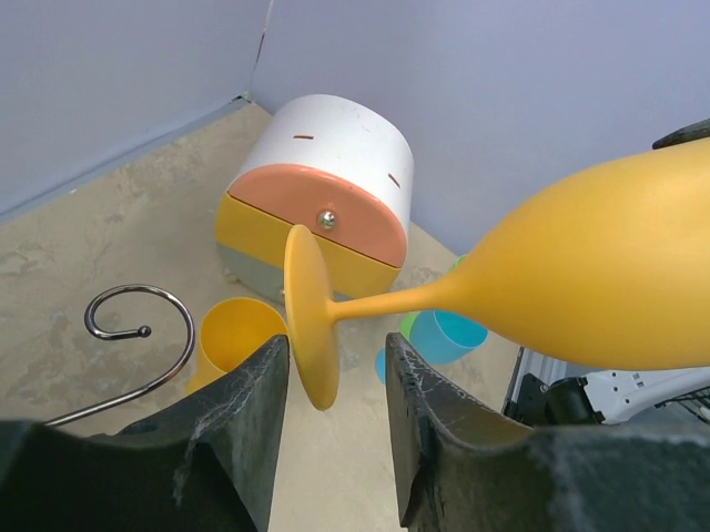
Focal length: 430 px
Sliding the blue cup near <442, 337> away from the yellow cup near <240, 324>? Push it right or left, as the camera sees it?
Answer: right
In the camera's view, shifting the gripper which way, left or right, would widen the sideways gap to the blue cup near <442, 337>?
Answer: left
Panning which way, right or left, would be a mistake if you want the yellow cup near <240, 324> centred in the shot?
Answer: right
